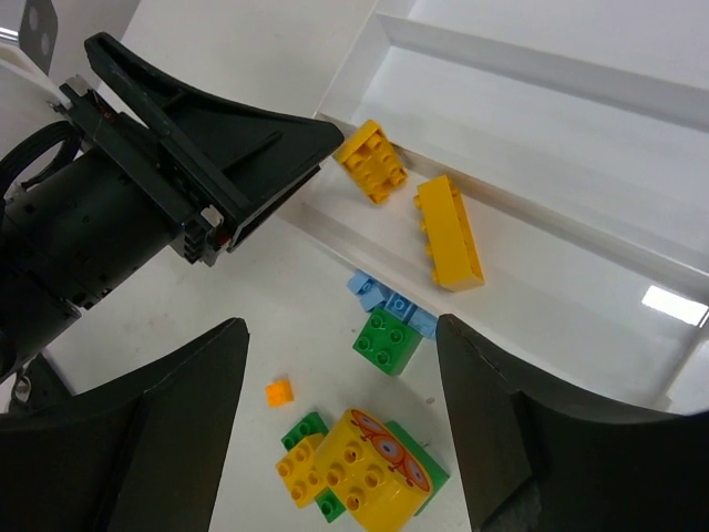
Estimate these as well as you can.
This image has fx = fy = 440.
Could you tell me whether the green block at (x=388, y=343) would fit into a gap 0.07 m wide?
yes

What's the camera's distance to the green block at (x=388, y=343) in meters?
0.271 m

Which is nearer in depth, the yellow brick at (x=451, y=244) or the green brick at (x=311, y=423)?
the yellow brick

